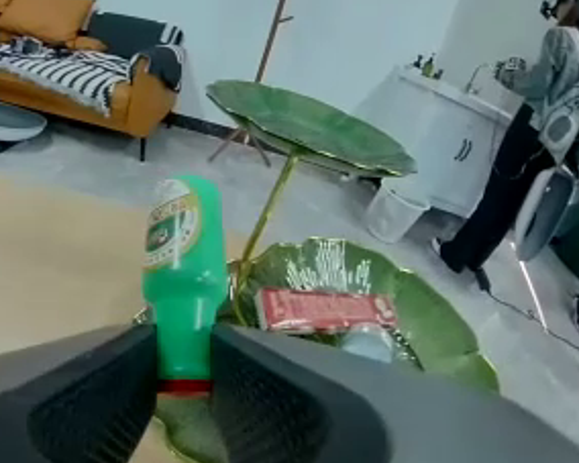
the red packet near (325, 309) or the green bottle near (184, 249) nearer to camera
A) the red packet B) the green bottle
B
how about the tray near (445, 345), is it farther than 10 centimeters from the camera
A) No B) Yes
B
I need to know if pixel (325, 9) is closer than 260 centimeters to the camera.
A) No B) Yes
B
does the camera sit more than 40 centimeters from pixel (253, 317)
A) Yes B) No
B
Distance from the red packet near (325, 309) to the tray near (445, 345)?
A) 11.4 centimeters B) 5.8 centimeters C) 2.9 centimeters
A
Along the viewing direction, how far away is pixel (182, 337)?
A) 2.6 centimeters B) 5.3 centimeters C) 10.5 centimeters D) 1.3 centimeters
C
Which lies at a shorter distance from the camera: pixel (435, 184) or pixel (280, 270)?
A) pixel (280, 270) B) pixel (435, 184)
A
